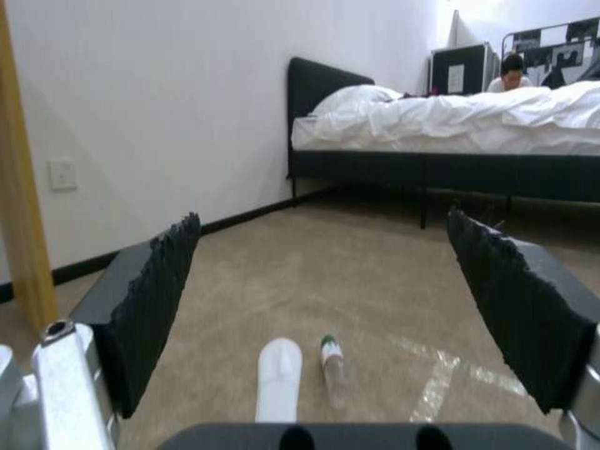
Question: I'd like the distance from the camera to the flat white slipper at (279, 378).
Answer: 716 mm.

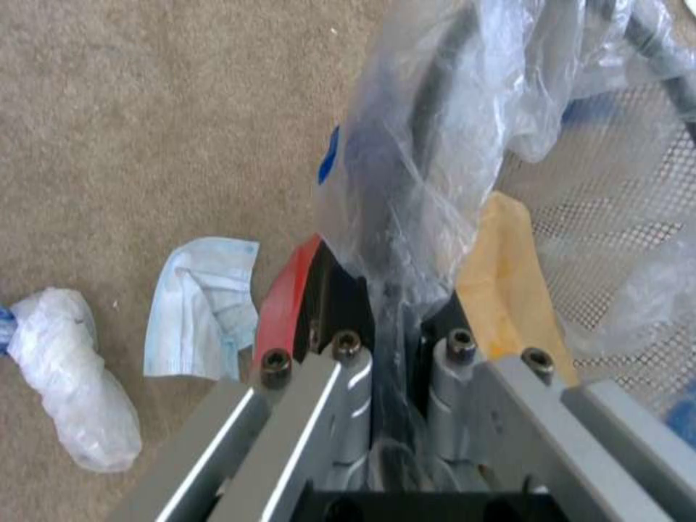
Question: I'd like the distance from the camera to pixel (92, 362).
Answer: 304 mm.

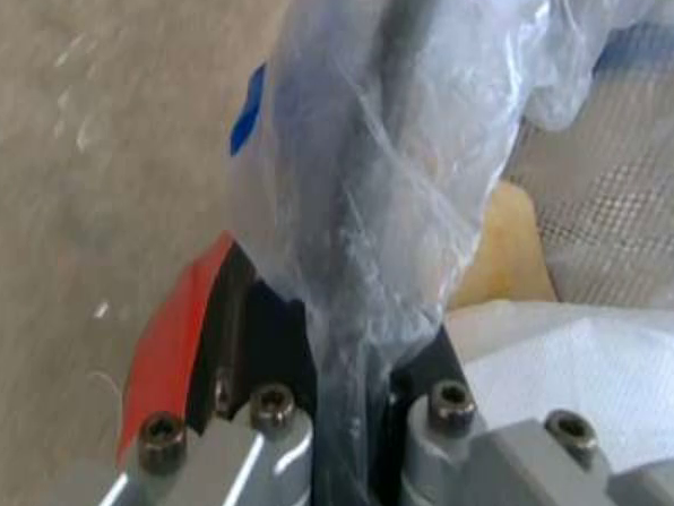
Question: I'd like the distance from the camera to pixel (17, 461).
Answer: 384 mm.

